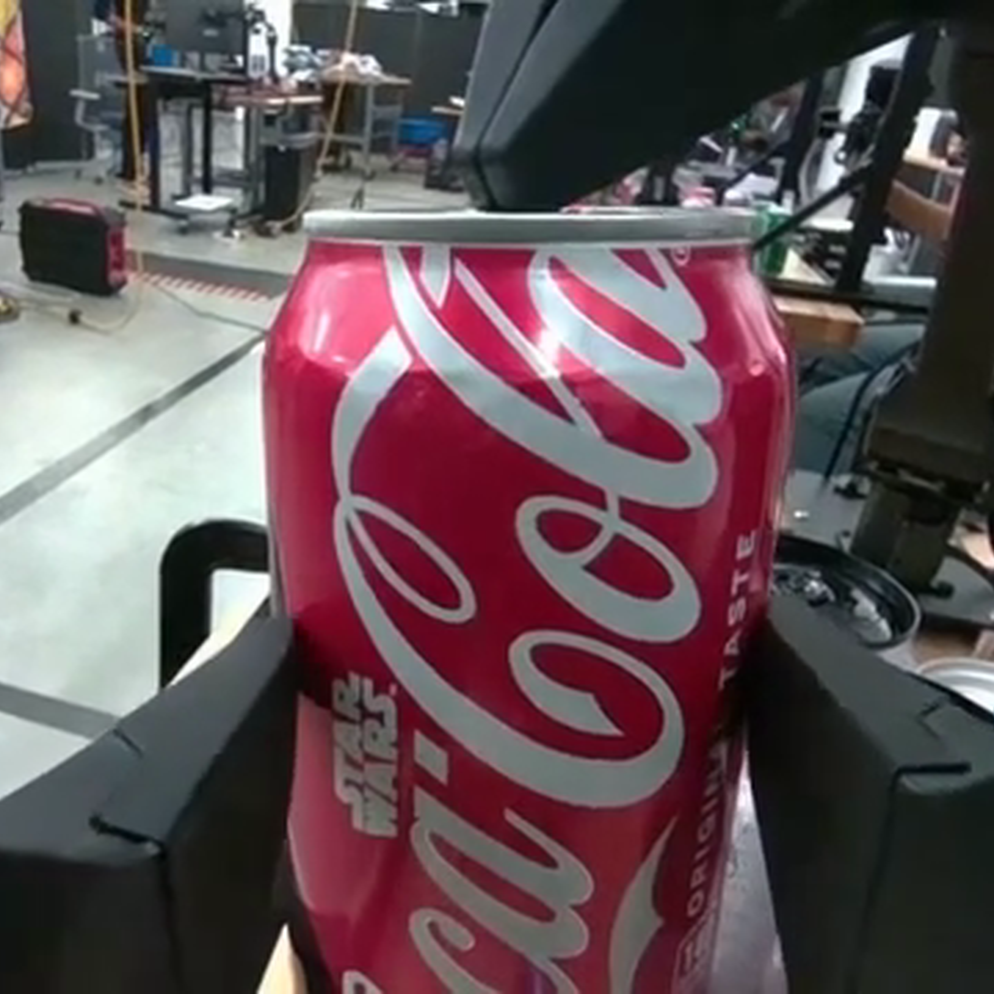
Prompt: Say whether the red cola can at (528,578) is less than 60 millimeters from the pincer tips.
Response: yes

